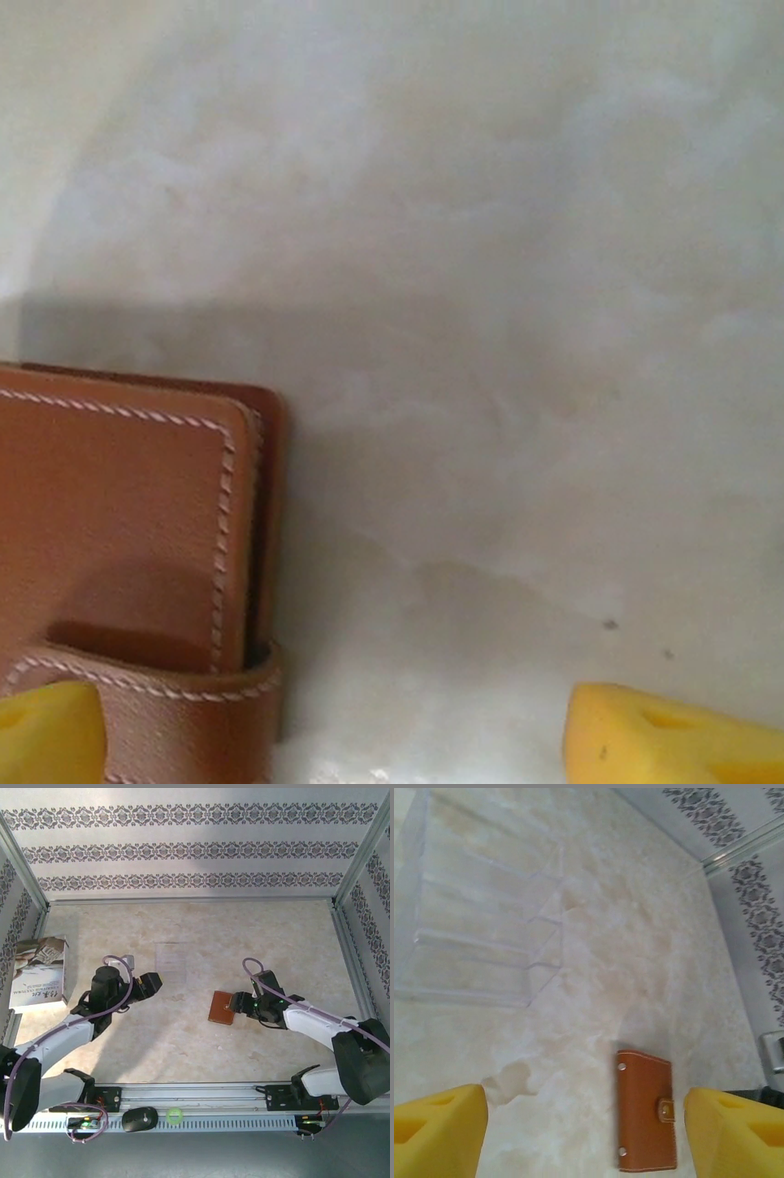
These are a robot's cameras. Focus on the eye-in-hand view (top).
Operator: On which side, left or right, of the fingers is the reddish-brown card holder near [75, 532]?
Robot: left
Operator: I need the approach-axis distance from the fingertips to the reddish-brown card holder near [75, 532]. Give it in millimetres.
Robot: 28 millimetres
